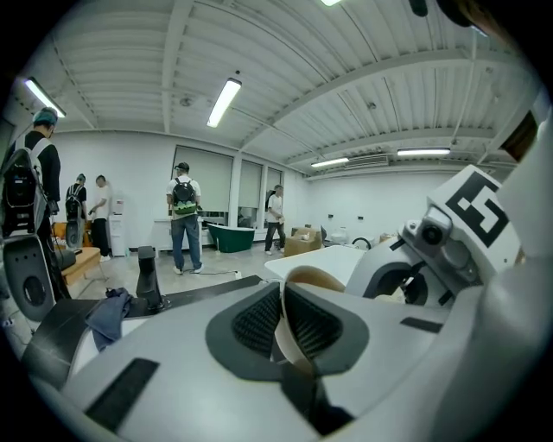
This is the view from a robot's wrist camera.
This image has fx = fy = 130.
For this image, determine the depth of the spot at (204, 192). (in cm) I'd estimate 311.1 centimeters.
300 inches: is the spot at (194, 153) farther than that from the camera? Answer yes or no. no
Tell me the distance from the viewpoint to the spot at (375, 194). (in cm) 356.6 centimeters, roughly.
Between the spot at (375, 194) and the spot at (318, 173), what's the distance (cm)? The distance is about 229.4 centimeters.
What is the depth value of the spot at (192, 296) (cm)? The spot at (192, 296) sits about 35.9 centimeters away.
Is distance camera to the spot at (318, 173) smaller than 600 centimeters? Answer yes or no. yes
